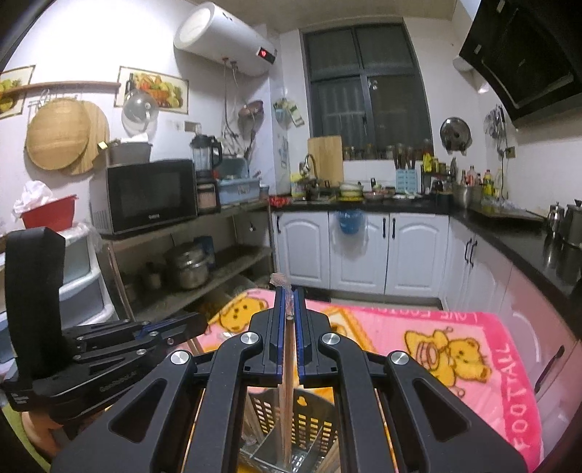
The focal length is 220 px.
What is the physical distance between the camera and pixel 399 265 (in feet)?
4.462

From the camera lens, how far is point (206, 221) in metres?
1.091

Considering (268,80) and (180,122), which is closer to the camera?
(180,122)

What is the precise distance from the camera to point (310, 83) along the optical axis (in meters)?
1.867

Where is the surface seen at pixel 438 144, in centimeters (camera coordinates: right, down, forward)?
(126.5, -80.0, 144.9)

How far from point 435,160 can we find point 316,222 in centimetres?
112.7

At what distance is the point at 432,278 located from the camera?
127.2 cm

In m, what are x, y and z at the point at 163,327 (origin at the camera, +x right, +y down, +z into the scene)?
(-0.090, 0.063, 0.133)

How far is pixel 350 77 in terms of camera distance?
5.688 feet

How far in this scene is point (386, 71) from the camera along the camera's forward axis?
1.544m

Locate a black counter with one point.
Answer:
(509, 236)

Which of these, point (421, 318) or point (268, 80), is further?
point (268, 80)

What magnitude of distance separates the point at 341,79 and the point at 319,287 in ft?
6.547

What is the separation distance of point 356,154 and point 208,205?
1397mm

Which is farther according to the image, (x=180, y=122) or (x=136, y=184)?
(x=180, y=122)

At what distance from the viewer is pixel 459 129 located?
1.272 meters

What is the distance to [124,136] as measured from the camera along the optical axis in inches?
35.30

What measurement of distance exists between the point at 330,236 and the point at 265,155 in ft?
3.028

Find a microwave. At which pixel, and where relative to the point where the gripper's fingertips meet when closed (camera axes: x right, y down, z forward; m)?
(144,196), offset (-0.567, -0.206, 0.608)
